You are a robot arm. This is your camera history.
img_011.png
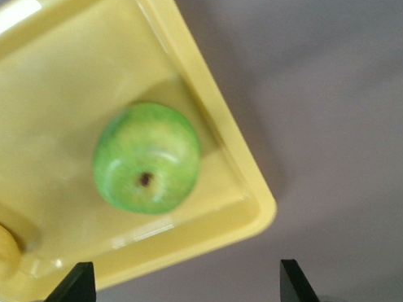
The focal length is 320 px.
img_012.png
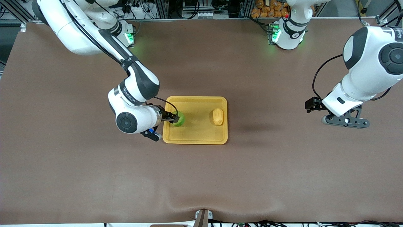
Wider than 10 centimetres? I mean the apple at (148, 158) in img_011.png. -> No.
